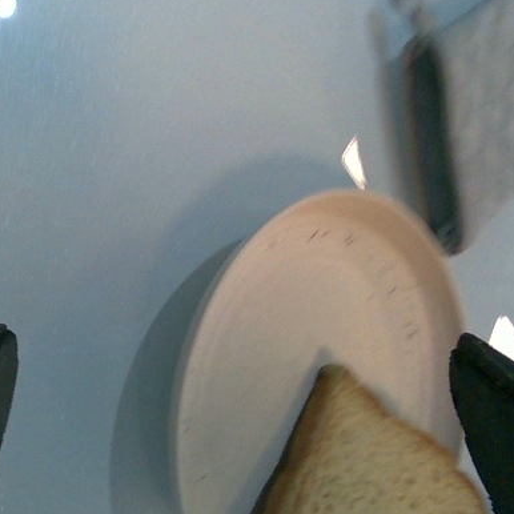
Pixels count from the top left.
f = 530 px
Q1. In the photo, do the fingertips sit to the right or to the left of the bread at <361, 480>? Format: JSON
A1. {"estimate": "left"}

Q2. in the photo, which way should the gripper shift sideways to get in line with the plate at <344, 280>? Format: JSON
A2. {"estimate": "right"}

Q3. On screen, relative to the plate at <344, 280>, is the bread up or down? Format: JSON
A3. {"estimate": "down"}

